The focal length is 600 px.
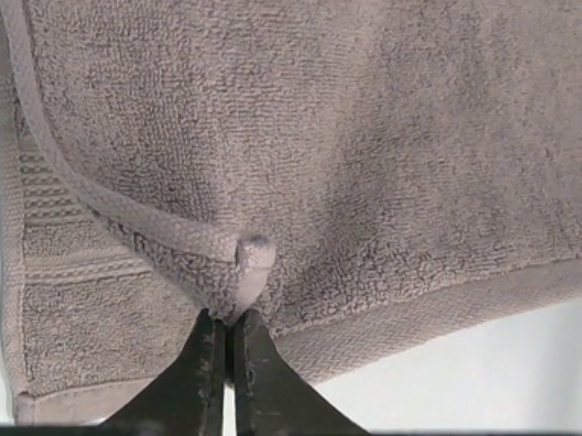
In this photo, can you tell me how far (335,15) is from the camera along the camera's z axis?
231 millimetres

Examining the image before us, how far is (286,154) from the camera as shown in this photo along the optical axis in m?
0.21

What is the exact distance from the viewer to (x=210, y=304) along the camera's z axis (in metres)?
0.14

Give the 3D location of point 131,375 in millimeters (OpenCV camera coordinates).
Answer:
(-62, 61, 221)

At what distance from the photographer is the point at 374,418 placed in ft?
1.09

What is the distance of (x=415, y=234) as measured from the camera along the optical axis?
0.23 metres

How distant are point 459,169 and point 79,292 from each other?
0.16 meters

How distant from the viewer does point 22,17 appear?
0.17 meters

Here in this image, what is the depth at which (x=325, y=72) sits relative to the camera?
0.746ft

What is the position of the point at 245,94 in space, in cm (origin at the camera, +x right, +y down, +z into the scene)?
(-1.6, -4.2, 20.5)

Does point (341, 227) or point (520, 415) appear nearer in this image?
point (341, 227)

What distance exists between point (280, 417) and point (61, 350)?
0.16 meters

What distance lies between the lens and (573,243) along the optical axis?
0.28 meters

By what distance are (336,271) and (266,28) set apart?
0.294 feet

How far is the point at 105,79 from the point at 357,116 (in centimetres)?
9.8

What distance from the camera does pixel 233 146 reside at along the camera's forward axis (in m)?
0.20

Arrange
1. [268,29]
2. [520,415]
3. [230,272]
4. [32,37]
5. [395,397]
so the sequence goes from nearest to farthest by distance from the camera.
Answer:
1. [230,272]
2. [32,37]
3. [268,29]
4. [395,397]
5. [520,415]

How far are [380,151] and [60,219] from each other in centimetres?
12.4

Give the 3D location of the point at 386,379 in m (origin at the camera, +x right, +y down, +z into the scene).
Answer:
(0.052, 0.088, 0.325)

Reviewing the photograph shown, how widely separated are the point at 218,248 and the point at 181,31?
0.296 feet

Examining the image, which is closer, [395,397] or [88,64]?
[88,64]

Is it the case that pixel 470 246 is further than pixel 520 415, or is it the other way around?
pixel 520 415

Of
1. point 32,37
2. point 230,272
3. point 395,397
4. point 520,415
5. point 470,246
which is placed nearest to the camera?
point 230,272
